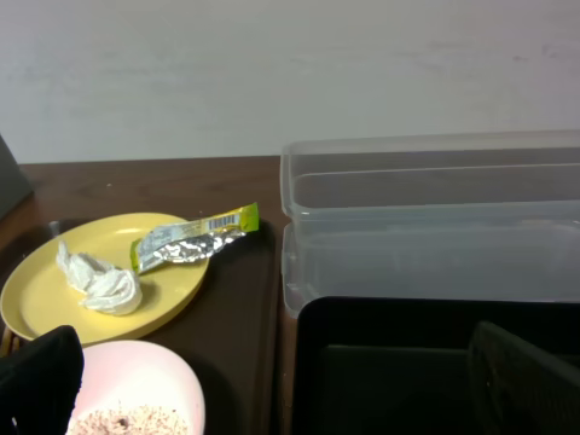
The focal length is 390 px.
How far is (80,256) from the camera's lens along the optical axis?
33.8cm

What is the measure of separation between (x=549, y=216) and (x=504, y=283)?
0.388 ft

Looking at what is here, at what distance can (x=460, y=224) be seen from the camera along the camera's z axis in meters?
0.429

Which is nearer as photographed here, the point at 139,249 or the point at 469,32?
the point at 139,249

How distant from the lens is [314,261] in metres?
0.385

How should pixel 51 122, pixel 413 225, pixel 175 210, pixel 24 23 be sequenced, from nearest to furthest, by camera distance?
pixel 413 225, pixel 175 210, pixel 24 23, pixel 51 122

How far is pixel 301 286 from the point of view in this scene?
13.86 inches

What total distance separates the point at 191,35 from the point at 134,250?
31.9 centimetres

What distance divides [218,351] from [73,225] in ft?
0.893

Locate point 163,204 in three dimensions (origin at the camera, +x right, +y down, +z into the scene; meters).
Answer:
(-0.163, -0.016, 0.497)

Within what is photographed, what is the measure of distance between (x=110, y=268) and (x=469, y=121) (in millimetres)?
513

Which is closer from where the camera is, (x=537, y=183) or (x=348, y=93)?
(x=537, y=183)

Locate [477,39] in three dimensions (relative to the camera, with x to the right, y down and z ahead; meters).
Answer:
(0.244, -0.232, 0.520)

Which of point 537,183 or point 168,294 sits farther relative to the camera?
point 537,183

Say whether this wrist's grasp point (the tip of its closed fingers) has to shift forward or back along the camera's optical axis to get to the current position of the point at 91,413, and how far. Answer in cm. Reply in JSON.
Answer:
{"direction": "forward", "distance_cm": 14.8}

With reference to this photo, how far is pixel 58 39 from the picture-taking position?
1.741 feet

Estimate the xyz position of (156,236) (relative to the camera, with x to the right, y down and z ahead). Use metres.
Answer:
(-0.129, 0.018, 0.372)

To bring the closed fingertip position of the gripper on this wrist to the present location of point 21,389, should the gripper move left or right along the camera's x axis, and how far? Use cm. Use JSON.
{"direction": "left", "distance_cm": 4.8}

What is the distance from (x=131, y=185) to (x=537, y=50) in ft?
1.892

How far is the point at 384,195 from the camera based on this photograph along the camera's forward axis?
397 mm

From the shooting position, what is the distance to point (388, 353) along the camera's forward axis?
294mm

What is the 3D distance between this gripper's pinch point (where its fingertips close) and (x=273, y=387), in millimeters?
196

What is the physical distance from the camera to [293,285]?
0.353 m

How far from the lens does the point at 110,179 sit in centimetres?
56.6

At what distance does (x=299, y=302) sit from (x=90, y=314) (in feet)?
0.590

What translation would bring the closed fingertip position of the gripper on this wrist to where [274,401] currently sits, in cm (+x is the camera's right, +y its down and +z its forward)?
(-0.4, 8.9, 16.7)

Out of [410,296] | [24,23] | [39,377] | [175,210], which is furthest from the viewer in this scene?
[24,23]
